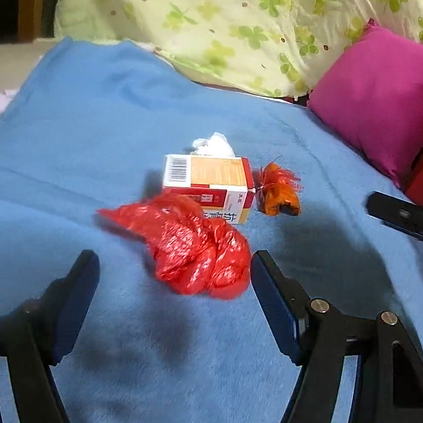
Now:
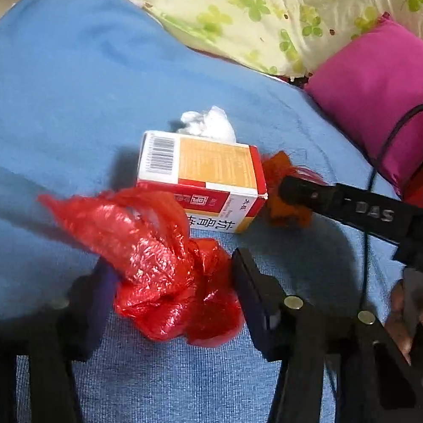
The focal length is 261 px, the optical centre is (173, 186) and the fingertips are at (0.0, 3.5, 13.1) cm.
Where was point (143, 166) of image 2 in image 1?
[166, 178]
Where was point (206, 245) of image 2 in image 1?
[216, 221]
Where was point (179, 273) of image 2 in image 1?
[197, 243]
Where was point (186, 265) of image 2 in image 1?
[201, 238]
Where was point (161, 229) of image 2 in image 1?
[183, 217]
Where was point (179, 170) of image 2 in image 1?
[191, 178]
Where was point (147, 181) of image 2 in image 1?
[169, 187]
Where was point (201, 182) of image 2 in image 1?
[206, 185]
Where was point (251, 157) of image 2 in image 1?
[243, 165]
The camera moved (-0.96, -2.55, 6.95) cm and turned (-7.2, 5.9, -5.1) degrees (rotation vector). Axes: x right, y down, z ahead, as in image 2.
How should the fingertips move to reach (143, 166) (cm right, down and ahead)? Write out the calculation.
In image 1: (166, 178)
Lens distortion: small
Without the rotation = (166, 178) rotated by (7.2, -5.9, 5.1) degrees = (141, 143)
Parallax in y = 143 − 166 = -23 px
Pixels from centre = 143 − 186 = -43 px
Depth = (focal length × move down − pixels from centre × move ahead) / parallax = (261 × (-2.55) − (-43) × 6.95) / (-23) = (-665.55 − (-298.85)) / (-23) = -366.7 / (-23) = 15.9 cm
Right of the camera = (x − centre x) × depth / focal length = (143 − 173) × 15.9 / 261 = -1.8 cm
Down from the camera = (y − centre y) × depth / focal length = (166 − 186) × 15.9 / 261 = -1.2 cm
Offset = (right, down, depth) − fingertips = (-1.8, -1.2, 15.9) − (0.0, 3.5, 13.1) = (-1.8, -4.7, 2.8) cm
Between the fingers? no
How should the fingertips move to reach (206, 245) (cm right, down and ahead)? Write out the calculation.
In image 1: (216, 221)
Lens distortion: small
Without the rotation = (216, 221) rotated by (7.2, -5.9, 5.1) degrees = (187, 190)
Parallax in y = 190 − 245 = -55 px
Pixels from centre = 190 − 186 = 4 px
Depth = (focal length × move down − pixels from centre × move ahead) / parallax = (261 × (-2.55) − 4 × 6.95) / (-55) = (-665.55 − 27.8) / (-55) = -693.35 / (-55) = 12.6 cm
Right of the camera = (x − centre x) × depth / focal length = (206 − 173) × 12.6 / 261 = 1.6 cm
Down from the camera = (y − centre y) × depth / focal length = (245 − 186) × 12.6 / 261 = 2.8 cm
Offset = (right, down, depth) − fingertips = (1.6, 2.8, 12.6) − (0.0, 3.5, 13.1) = (1.6, -0.7, -0.5) cm
Between the fingers? yes
